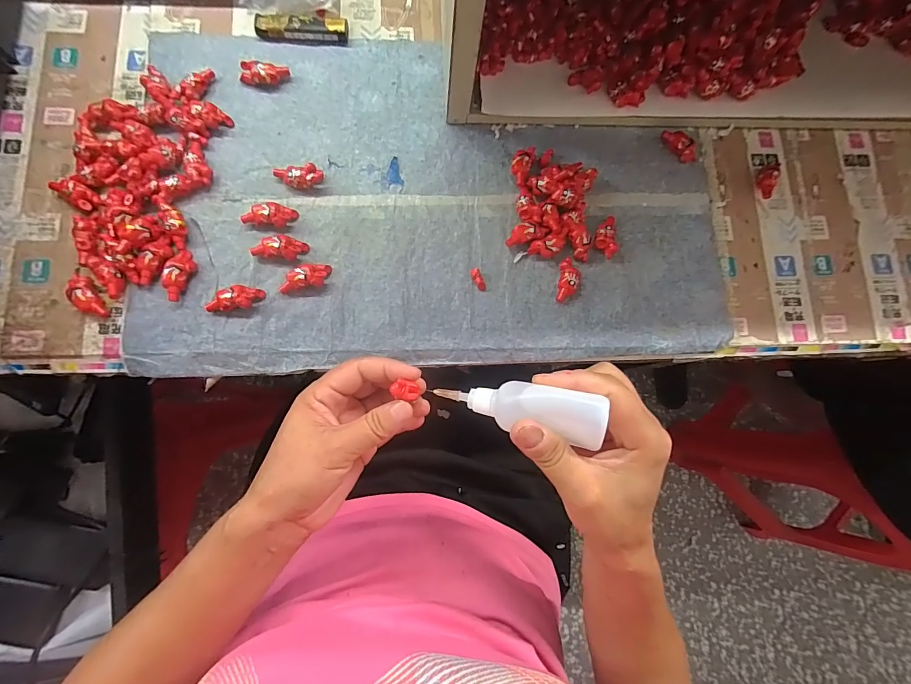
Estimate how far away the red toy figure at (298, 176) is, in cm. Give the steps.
Opposite edges: (276, 178), (322, 170)
Real size ≈ 3.9 cm
Size in pixels = √((322 - 276)² + (178 - 170)²) = 47 px
Focal length ≈ 400 px
Distance = focal length × real size / size in pixels = 400 × 3.9 / 47 = 33.2 cm
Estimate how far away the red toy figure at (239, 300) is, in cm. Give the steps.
Opposite edges: (204, 305), (265, 296)
Real size ≈ 4.9 cm
Size in pixels = √((265 - 204)² + (305 - 296)²) = 62 px
Distance = focal length × real size / size in pixels = 400 × 4.9 / 62 = 31.6 cm
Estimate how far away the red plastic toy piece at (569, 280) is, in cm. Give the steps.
Opposite edges: (568, 257), (562, 303)
Real size ≈ 3.9 cm
Size in pixels = √((568 - 562)² + (303 - 257)²) = 46 px
Distance = focal length × real size / size in pixels = 400 × 3.9 / 46 = 33.9 cm
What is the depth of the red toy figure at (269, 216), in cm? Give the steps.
Opposite edges: (241, 215), (298, 218)
Real size ≈ 4.7 cm
Size in pixels = √((298 - 241)² + (218 - 215)²) = 57 px
Distance = focal length × real size / size in pixels = 400 × 4.7 / 57 = 33.0 cm
